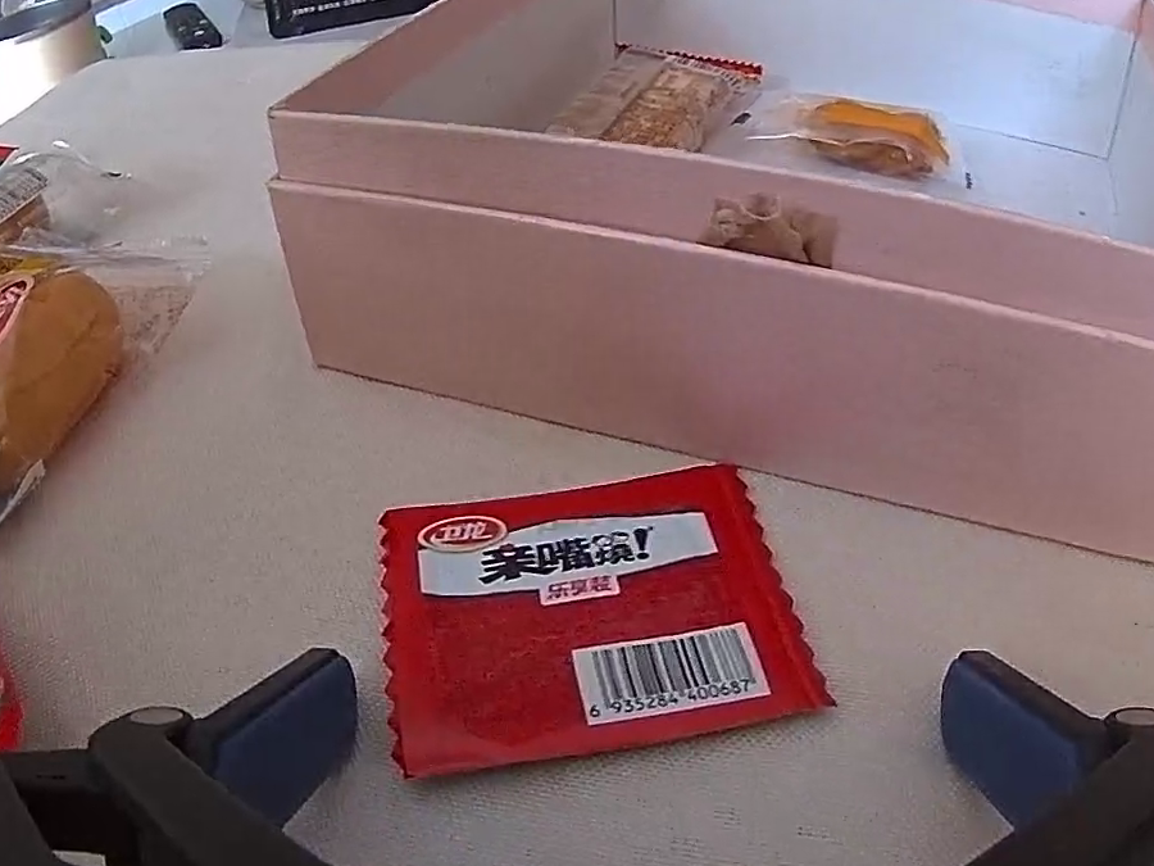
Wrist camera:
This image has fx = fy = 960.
Q: Viewing this photo on a small screen that starts at the top and scrolls down, which of the bun packet at column 5, row 366 or the small red sachet at column 602, row 616 comes into view last?
[A] the small red sachet
[B] the bun packet
A: [A] the small red sachet
Q: If the wrist rolled 180 degrees so the camera is upside down, would the bun packet at column 5, row 366 show up to the left or right of the small red sachet at column 602, row 616?
[A] left
[B] right
A: [B] right
Q: In 'from the camera, the bun packet at column 5, row 366 is on the ___ of the small red sachet at column 602, row 616', which option is incorrect, right or left?
[A] right
[B] left
A: [A] right
Q: If the image is revealed gradually from the bottom up, which of the small red sachet at column 602, row 616 or the bun packet at column 5, row 366 appears last?
[A] the bun packet
[B] the small red sachet
A: [A] the bun packet
